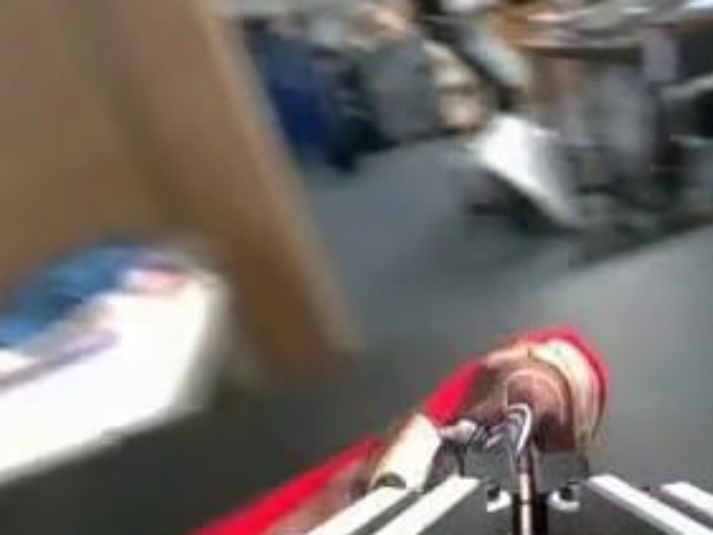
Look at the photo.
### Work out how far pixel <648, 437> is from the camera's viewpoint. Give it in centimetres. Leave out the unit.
41.5

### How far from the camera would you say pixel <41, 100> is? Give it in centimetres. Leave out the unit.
139.1

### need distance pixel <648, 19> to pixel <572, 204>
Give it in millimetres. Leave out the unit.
1089

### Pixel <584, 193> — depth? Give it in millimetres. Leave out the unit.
3355

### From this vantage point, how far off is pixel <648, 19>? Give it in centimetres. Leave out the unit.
229.9

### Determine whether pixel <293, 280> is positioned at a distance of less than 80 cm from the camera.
no

